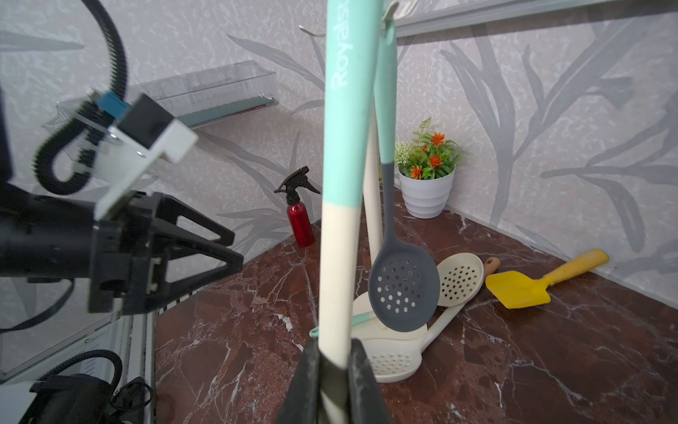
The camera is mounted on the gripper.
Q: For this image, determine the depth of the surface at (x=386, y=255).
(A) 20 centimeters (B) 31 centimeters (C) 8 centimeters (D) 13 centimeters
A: B
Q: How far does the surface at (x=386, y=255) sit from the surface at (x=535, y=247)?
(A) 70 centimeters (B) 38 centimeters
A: B
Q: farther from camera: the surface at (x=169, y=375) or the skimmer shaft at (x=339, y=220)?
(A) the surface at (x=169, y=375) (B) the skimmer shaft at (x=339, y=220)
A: A
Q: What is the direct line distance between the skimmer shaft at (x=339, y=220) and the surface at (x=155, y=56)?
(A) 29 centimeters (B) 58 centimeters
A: B
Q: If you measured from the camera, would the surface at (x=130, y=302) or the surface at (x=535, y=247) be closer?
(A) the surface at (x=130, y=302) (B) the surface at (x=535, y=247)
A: A
